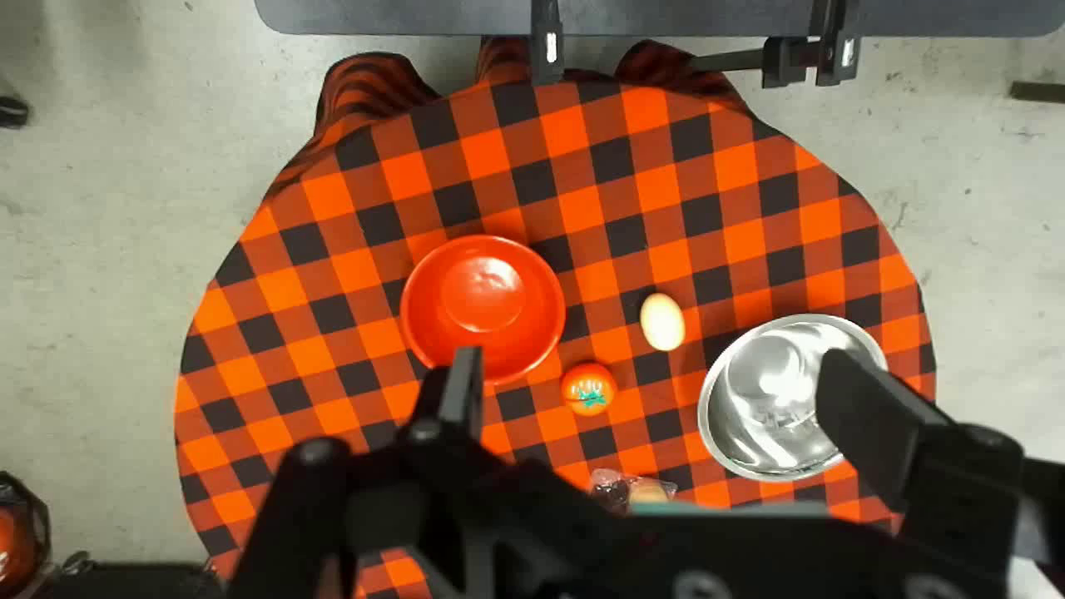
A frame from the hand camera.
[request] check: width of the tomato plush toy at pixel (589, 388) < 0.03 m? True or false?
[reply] false
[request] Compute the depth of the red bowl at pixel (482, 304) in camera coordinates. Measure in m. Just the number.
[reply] 0.660
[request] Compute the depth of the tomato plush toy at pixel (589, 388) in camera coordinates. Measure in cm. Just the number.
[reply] 66.5
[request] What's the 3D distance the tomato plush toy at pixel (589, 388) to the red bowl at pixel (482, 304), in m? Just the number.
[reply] 0.148
